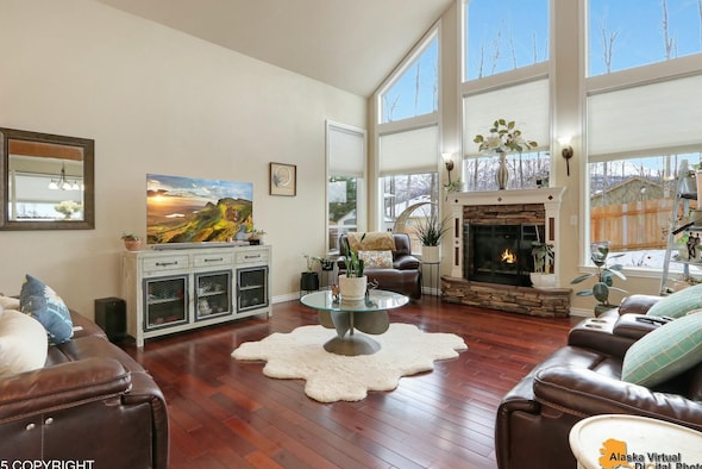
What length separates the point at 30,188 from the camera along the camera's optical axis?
3506mm

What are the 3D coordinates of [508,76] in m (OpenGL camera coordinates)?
(2.25, 2.26, -5.47)

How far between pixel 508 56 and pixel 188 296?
17.7 ft

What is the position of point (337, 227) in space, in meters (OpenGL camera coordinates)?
(-0.24, 0.11, -6.63)

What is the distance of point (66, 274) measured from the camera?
3737 millimetres

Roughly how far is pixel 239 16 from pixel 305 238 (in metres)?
3.13

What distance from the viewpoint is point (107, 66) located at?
399 cm

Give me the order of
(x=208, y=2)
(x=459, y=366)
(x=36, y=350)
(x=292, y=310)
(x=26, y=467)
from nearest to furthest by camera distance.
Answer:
(x=26, y=467) → (x=36, y=350) → (x=459, y=366) → (x=208, y=2) → (x=292, y=310)

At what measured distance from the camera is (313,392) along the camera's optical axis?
8.71ft

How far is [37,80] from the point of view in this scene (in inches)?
140

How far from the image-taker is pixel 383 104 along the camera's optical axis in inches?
274

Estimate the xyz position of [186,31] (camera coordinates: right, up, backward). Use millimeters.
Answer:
(-1994, 2452, -4562)

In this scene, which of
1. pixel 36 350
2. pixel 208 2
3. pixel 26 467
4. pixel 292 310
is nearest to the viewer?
pixel 26 467

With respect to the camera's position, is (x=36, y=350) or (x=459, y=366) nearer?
(x=36, y=350)

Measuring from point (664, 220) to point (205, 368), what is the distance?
17.0 feet

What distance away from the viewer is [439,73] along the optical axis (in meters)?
6.15

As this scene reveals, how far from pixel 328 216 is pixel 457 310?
2.57 m

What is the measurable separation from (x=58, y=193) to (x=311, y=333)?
9.37 ft

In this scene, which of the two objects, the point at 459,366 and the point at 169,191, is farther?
the point at 169,191

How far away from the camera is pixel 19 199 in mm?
3448

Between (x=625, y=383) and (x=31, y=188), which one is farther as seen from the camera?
(x=31, y=188)

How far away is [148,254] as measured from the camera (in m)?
3.76

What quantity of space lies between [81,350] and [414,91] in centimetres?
604
